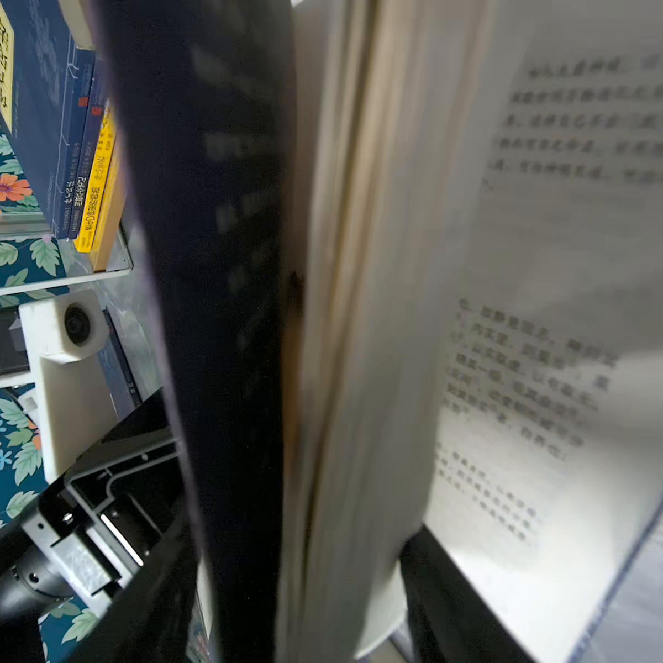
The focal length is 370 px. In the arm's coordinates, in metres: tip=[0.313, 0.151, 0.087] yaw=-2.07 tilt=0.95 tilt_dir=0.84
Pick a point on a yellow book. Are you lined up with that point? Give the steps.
Yellow book: at (105, 146)
Where the gripper would land if lowered vertically: (446, 435)
Offset right in the image ≈ -0.219 m
Offset up in the image ≈ 0.109 m
Image right, in the arm's axes = (cos(yaw), sin(yaw)) = (cos(-2.07), sin(-2.07)) = (-0.479, -0.878)
Image up, in the arm's axes = (-sin(yaw), cos(yaw)) = (0.878, -0.479)
Move = offset right × image right + offset up × image up = -0.219 × (-0.479, -0.878) + 0.109 × (0.878, -0.479) = (0.201, 0.140) m
Target = tip + move = (0.313, 0.151) + (0.201, 0.140) = (0.514, 0.291) m
Length of the move = √(0.201² + 0.140²) = 0.245 m
Lined up (within 0.02 m)? 0.245 ≥ 0.02, so no
